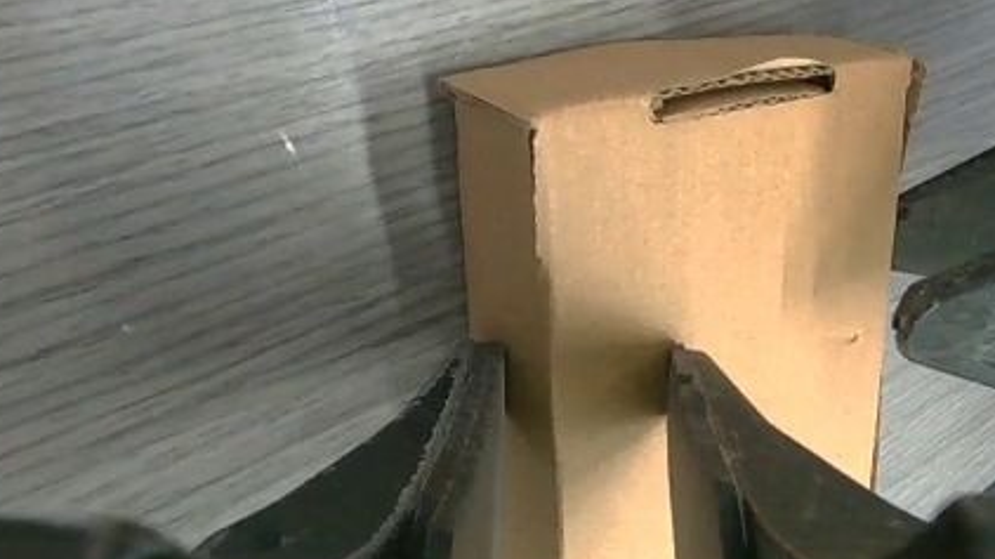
Input: Relative to my gripper, is the cardboard @ (692, 192) on the left or the right?
A) left B) right
Output: B
